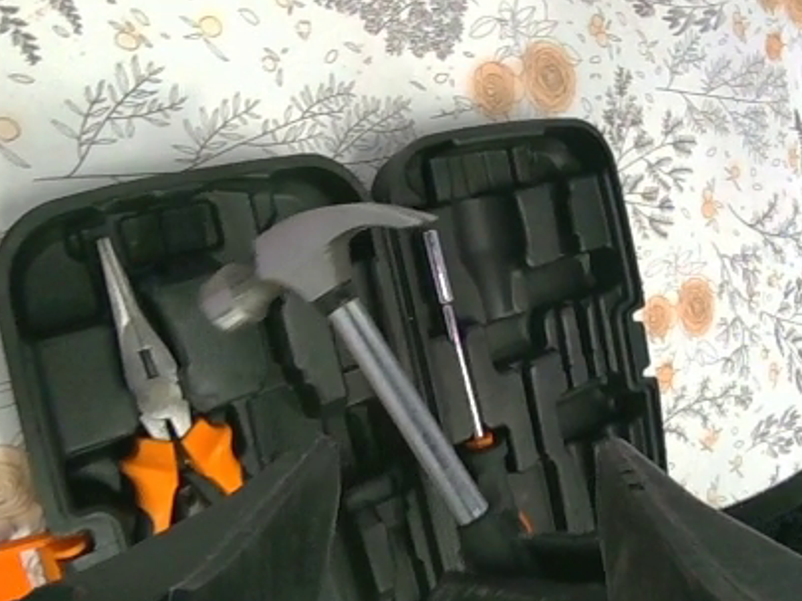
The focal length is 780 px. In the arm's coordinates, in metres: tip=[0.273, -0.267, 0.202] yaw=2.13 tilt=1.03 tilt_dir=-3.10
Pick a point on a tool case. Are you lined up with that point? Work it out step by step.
Tool case: at (525, 199)
Going straight down, the gripper lands at: (174, 395)
Offset right in the image ≈ 0.167 m
Offset up in the image ≈ 0.088 m
Image right, in the arm's axes = (cos(yaw), sin(yaw)) = (cos(2.13), sin(2.13)) = (-0.531, 0.848)
Image up, in the arm's axes = (-sin(yaw), cos(yaw)) = (-0.848, -0.531)
Move = offset right · image right + offset up · image up = 0.167 · (-0.531, 0.848) + 0.088 · (-0.848, -0.531) = (-0.163, 0.095) m
Target = tip + move = (0.273, -0.267) + (-0.163, 0.095) = (0.110, -0.172) m
Distance to move = √((-0.163)² + 0.095²) = 0.189 m
Lined up (within 0.02 m)? 0.189 ≥ 0.02, so no
